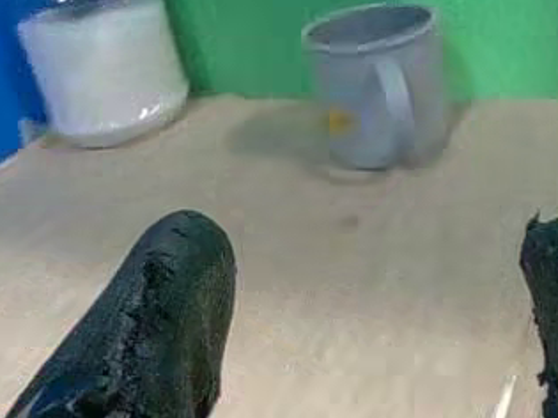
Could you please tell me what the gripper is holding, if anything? The gripper does not appear to be holding anything.
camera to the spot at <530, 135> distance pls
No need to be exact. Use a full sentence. The spot at <530, 135> lies at roughly 0.43 meters from the camera.
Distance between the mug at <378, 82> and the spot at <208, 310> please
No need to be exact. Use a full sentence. Going straight from the mug at <378, 82> to the spot at <208, 310> covers 0.33 meters.
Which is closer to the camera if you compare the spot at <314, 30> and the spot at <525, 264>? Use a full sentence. In the depth comparison of the spot at <314, 30> and the spot at <525, 264>, the closer one is the spot at <525, 264>.
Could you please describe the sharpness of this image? Somewhat blurry and grainy.
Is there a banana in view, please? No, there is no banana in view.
